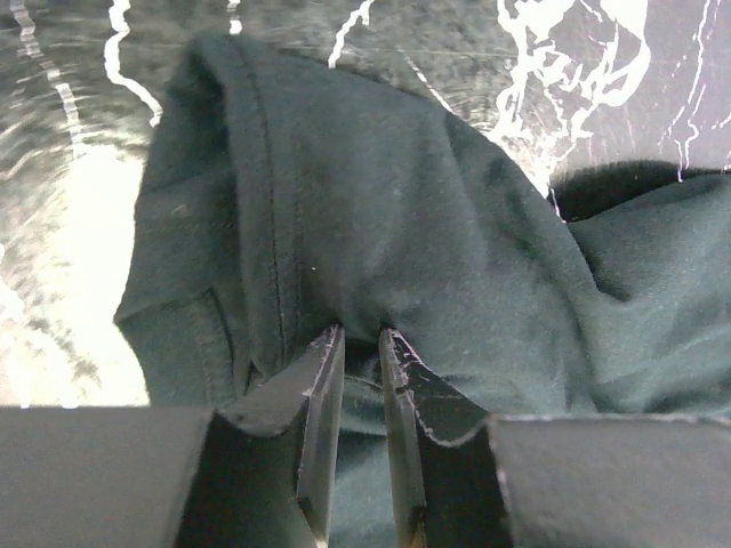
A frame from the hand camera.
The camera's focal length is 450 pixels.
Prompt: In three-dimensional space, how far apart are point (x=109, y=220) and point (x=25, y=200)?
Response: 1.9 cm

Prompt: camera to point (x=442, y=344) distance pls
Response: 15.0 cm

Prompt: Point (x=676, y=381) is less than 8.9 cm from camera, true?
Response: No

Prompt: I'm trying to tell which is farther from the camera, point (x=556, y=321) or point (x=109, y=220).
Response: Point (x=556, y=321)

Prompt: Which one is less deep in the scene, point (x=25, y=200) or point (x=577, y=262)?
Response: Point (x=25, y=200)

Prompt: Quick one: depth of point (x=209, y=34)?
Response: 10.7 cm

